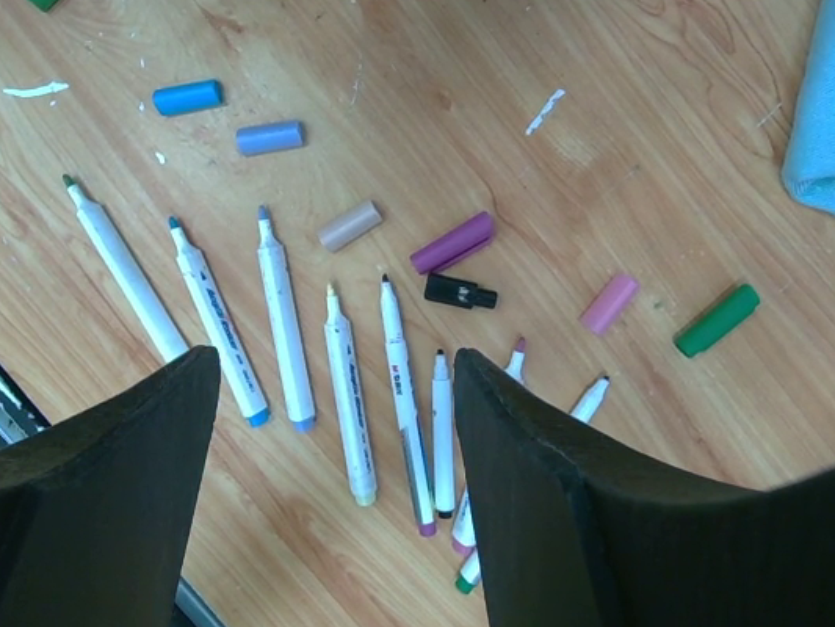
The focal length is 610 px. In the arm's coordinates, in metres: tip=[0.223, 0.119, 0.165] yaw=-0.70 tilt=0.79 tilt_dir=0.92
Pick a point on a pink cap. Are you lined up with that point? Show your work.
Pink cap: pixel (613, 298)
Going straight down, the gripper lands at: (361, 300)
Offset right in the picture ≈ 0.119 m
Offset up in the picture ≈ 0.003 m
Picture right, in the arm's axes = (cos(yaw), sin(yaw)) = (cos(-0.70), sin(-0.70)) = (0.765, -0.644)
Picture up, in the arm's axes = (-sin(yaw), cos(yaw)) = (0.644, 0.765)
Move = offset right × picture right + offset up × picture up = 0.119 × (0.765, -0.644) + 0.003 × (0.644, 0.765) = (0.093, -0.074) m
New position = tip + move = (0.223, 0.119) + (0.093, -0.074) = (0.316, 0.045) m
Length of the move = √(0.093² + (-0.074)²) = 0.119 m
Lined up (within 0.02 m)? 0.119 ≥ 0.02, so no
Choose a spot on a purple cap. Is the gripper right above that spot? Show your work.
Purple cap: pixel (475, 234)
Going straight down, the gripper lands at: (361, 300)
Offset right in the picture ≈ 0.054 m
Offset up in the picture ≈ 0.032 m
Picture right, in the arm's axes = (cos(yaw), sin(yaw)) = (cos(-0.70), sin(-0.70)) = (0.765, -0.644)
Picture up, in the arm's axes = (-sin(yaw), cos(yaw)) = (0.644, 0.765)
Move = offset right × picture right + offset up × picture up = 0.054 × (0.765, -0.644) + 0.032 × (0.644, 0.765) = (0.062, -0.010) m
New position = tip + move = (0.223, 0.119) + (0.062, -0.010) = (0.285, 0.109) m
Length of the move = √(0.062² + (-0.010)²) = 0.063 m
Lined up (within 0.02 m)? 0.063 ≥ 0.02, so no
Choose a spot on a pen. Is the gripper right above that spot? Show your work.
Pen: pixel (199, 281)
Going straight down, the gripper lands at: (361, 300)
Offset right in the picture ≈ -0.078 m
Offset up in the picture ≈ 0.009 m
Picture right, in the arm's axes = (cos(yaw), sin(yaw)) = (cos(-0.70), sin(-0.70)) = (0.765, -0.644)
Picture up, in the arm's axes = (-sin(yaw), cos(yaw)) = (0.644, 0.765)
Move = offset right × picture right + offset up × picture up = -0.078 × (0.765, -0.644) + 0.009 × (0.644, 0.765) = (-0.054, 0.057) m
New position = tip + move = (0.223, 0.119) + (-0.054, 0.057) = (0.169, 0.176) m
Length of the move = √((-0.054)² + 0.057²) = 0.079 m
Lined up (within 0.02 m)? 0.079 ≥ 0.02, so no
